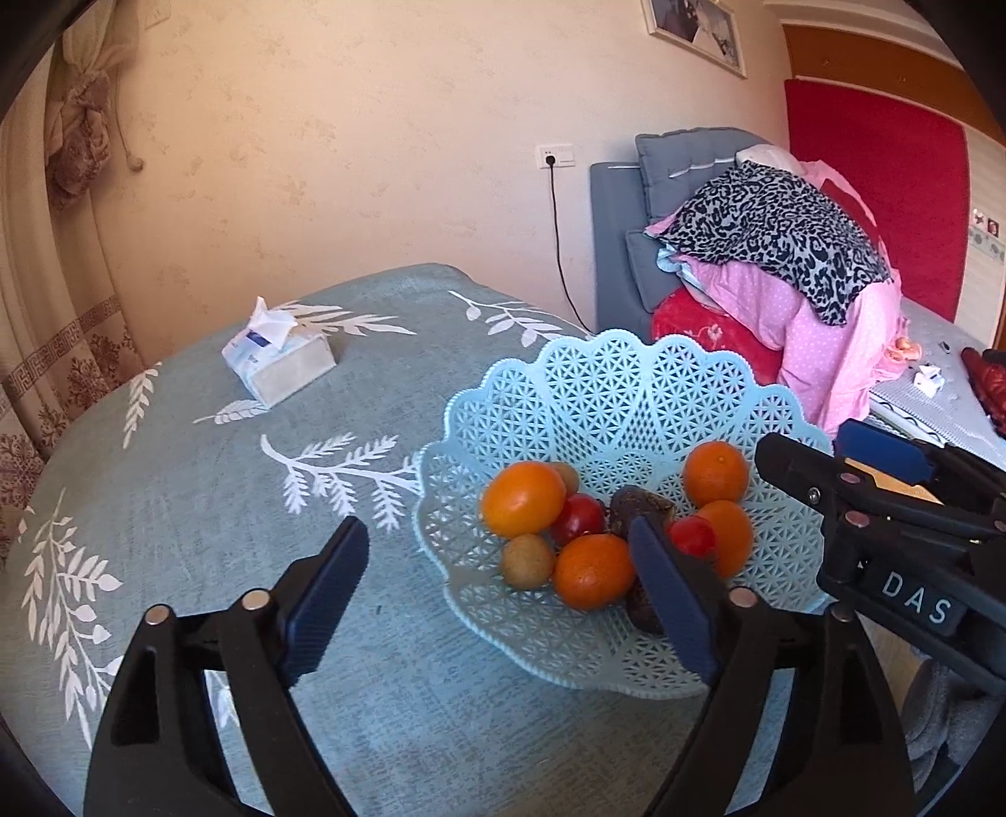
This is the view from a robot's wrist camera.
depth reading for the tissue box at 270,370 - 31.9 centimeters
the pale blue lattice basket vs the round brown fruit at 529,557 nearer camera - The round brown fruit
grip width for the round brown fruit at 529,557 - 2.4 centimeters
